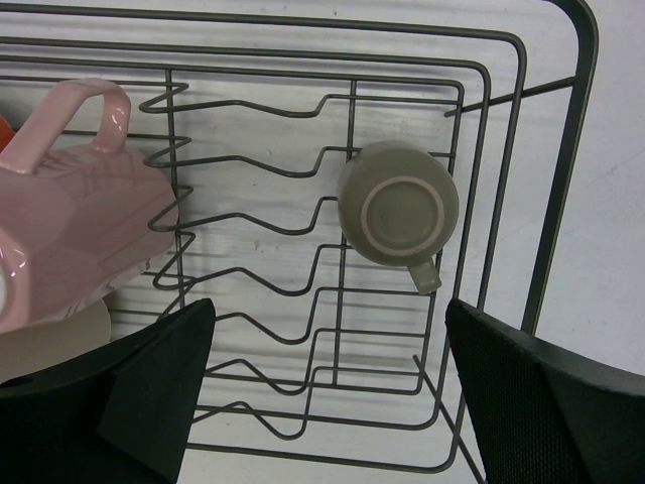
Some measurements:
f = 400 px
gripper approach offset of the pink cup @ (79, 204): 44 millimeters
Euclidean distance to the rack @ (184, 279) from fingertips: 179 millimeters
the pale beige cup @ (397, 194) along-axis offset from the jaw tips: 59 millimeters
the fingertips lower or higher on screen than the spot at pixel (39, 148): Lower
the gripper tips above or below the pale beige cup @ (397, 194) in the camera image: Below
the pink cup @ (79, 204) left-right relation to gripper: Left
